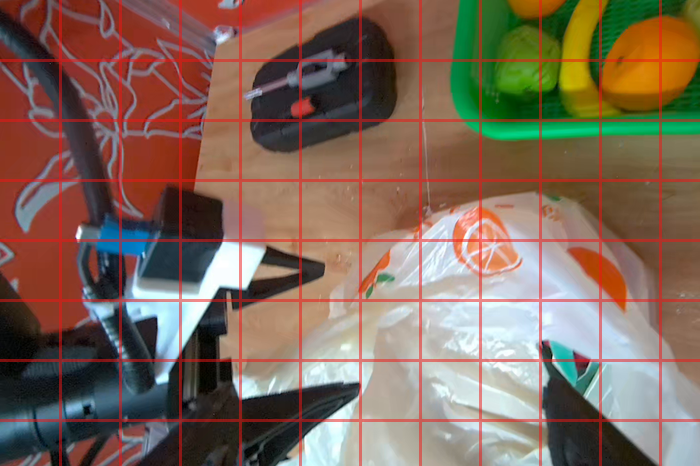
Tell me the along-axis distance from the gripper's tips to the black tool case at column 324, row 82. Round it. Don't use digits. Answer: Forty-four centimetres.
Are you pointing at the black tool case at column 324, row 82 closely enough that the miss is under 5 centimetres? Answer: No.
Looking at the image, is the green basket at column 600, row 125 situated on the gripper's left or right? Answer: Right.
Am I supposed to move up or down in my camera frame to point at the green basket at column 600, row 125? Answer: Up.
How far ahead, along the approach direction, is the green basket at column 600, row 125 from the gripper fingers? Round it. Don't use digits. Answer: Twenty-one centimetres.
